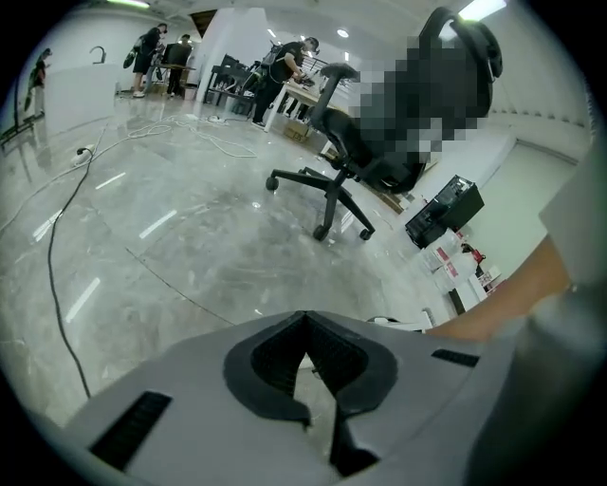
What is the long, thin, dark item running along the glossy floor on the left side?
A black cable.
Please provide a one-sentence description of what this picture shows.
A wide-angle view from a gripper shows a bright indoor workspace with a glossy floor, a wheeled office chair, cables, and several people in the background.
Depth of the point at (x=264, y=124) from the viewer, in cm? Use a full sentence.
The distance between the camera and the point at (x=264, y=124) comes out to 192.3 cm.
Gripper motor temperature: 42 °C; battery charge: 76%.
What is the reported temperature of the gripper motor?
The gripper motor temperature is 42 °C.
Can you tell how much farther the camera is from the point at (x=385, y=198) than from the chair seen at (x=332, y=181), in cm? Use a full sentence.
The point at (x=385, y=198) is farther from the camera than the chair seen at (x=332, y=181) by 172.1 cm.
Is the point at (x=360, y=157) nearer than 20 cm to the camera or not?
No.
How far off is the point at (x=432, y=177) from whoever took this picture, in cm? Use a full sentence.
The point at (x=432, y=177) lies at roughly 241.4 cm from the camera.
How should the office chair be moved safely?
It should be rolled slowly on its casters while keeping it clear of the cables on the floor.
